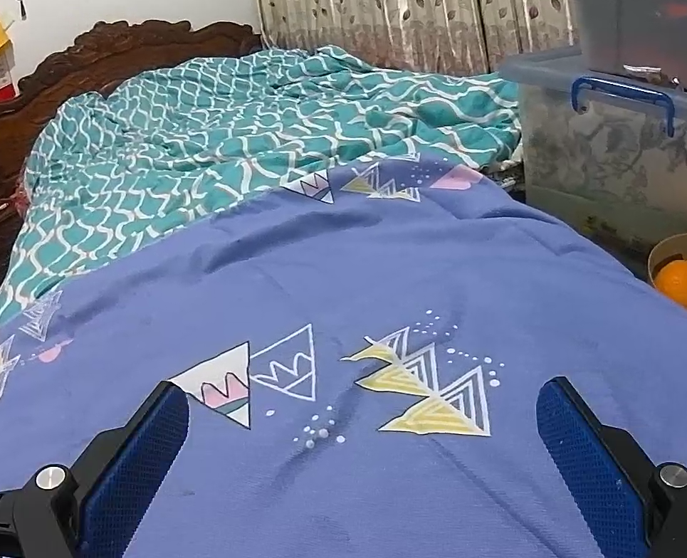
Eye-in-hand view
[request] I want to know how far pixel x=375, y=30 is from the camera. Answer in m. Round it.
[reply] 1.60
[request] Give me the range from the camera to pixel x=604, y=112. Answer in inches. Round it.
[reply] 19
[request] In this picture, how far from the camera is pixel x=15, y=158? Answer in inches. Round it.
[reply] 65
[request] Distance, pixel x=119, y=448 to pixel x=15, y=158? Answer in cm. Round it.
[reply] 231
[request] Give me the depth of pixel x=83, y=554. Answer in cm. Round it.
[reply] 5
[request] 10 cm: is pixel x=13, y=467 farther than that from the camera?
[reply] yes
